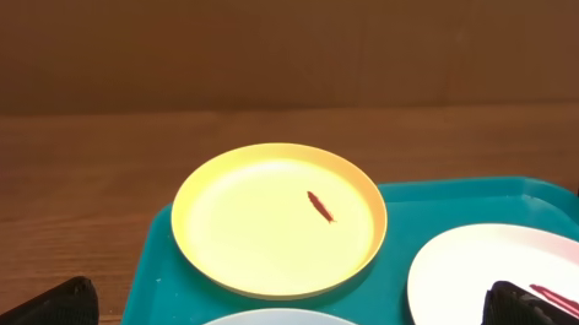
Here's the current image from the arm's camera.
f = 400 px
(1) between pixel column 313, row 180 and pixel column 372, row 263 which is further from camera
Solution: pixel column 313, row 180
(2) Please give distance of pixel column 364, row 74 from pixel column 547, row 88. Give it in centimeters. Leave out the unit.
Solution: 30.9
(3) Depth reading at pixel column 577, row 194 in centimeters? Leave out the unit.
Solution: 42.5
(4) Find the distance between pixel column 124, row 270 and the camera. Give it in centimeters. Leave out the unit.
Solution: 33.0
(5) Tell me the distance between the camera and pixel column 364, row 74. Give it in centimeters. Leave out the unit.
Solution: 60.6
(6) Measure how far pixel column 577, row 194 and pixel column 372, row 263 are from each other. Give it in centimeters. Leave out the unit.
Solution: 26.2
(7) Along the viewing direction, how far away is pixel column 547, row 88 in centimeters? Leave out the unit.
Solution: 64.1
